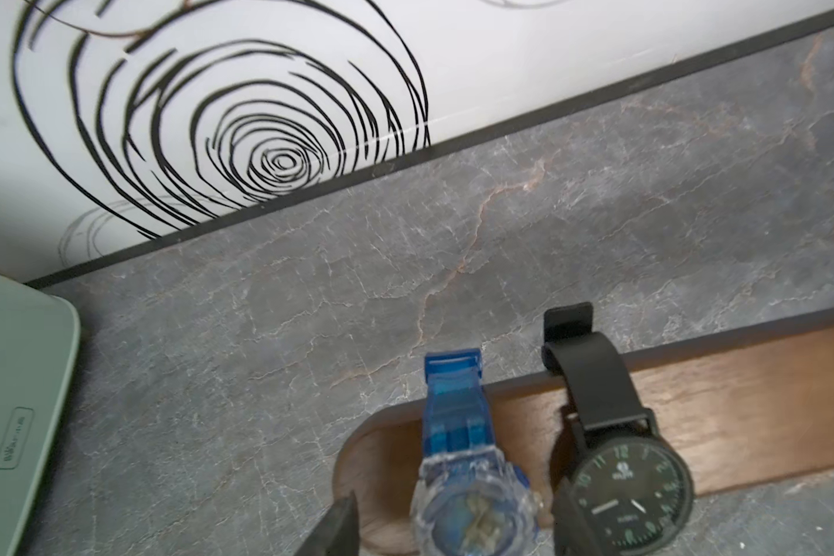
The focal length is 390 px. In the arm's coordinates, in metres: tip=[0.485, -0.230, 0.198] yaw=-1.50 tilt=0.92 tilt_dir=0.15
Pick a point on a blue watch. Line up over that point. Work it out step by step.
Blue watch: pixel (471, 520)
Going straight down, the gripper lands at: (460, 510)
Offset right in the picture ≈ 0.003 m
Offset up in the picture ≈ -0.002 m
Picture right, in the arm's axes = (cos(yaw), sin(yaw)) = (cos(-1.50), sin(-1.50)) = (0.071, -0.997)
Picture up, in the arm's axes = (-sin(yaw), cos(yaw)) = (0.997, 0.071)
Move = offset right · picture right + offset up · picture up = 0.003 · (0.071, -0.997) + (-0.002) · (0.997, 0.071) = (-0.002, -0.003) m
Goal = tip + move = (0.485, -0.230) + (-0.002, -0.003) = (0.483, -0.233) m
Distance to move = √((-0.002)² + (-0.003)²) = 0.004 m
Lined up before the move (within 0.02 m)? 0.004 < 0.02, so yes
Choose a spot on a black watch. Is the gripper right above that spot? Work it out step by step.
Black watch: pixel (631, 503)
Going straight down, the gripper lands at: (460, 510)
Offset right in the picture ≈ 0.052 m
Offset up in the picture ≈ 0.002 m
Picture right, in the arm's axes = (cos(yaw), sin(yaw)) = (cos(-1.50), sin(-1.50)) = (0.071, -0.997)
Picture up, in the arm's axes = (-sin(yaw), cos(yaw)) = (0.997, 0.071)
Move = offset right · picture right + offset up · picture up = 0.052 · (0.071, -0.997) + 0.002 · (0.997, 0.071) = (0.006, -0.052) m
Goal = tip + move = (0.485, -0.230) + (0.006, -0.052) = (0.491, -0.282) m
Distance to move = √(0.006² + (-0.052)²) = 0.052 m
Lined up (within 0.02 m)? 0.052 ≥ 0.02, so no
